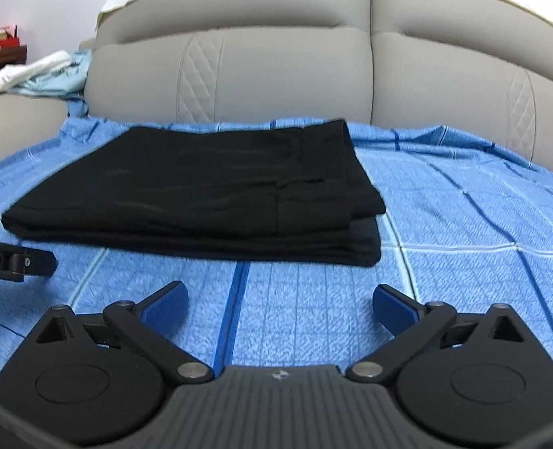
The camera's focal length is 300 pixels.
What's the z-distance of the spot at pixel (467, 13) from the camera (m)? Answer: Roughly 0.411 meters
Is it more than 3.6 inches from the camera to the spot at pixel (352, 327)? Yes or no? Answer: Yes
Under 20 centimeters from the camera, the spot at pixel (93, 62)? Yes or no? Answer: No
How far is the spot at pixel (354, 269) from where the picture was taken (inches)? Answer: Roughly 6.8 inches
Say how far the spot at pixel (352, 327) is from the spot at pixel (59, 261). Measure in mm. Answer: Roughly 199 millimeters
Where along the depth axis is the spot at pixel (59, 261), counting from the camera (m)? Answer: Roughly 0.173 meters
